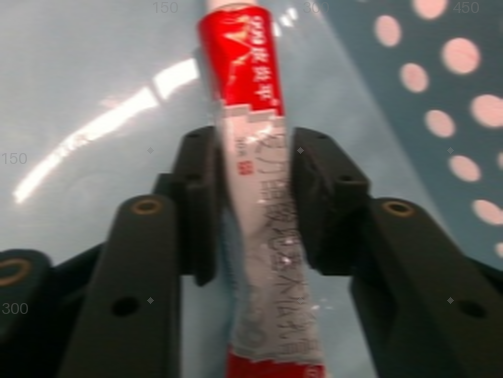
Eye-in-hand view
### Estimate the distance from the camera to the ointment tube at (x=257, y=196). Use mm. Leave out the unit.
92

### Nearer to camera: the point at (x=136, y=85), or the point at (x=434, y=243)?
point at (x=434, y=243)

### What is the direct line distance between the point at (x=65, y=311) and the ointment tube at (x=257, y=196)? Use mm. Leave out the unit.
52

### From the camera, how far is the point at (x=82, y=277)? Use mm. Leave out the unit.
67

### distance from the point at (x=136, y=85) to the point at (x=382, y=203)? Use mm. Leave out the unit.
79

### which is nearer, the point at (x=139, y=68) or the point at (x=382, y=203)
point at (x=382, y=203)

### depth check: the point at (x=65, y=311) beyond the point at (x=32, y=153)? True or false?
false

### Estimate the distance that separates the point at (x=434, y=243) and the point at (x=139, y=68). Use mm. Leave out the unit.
92

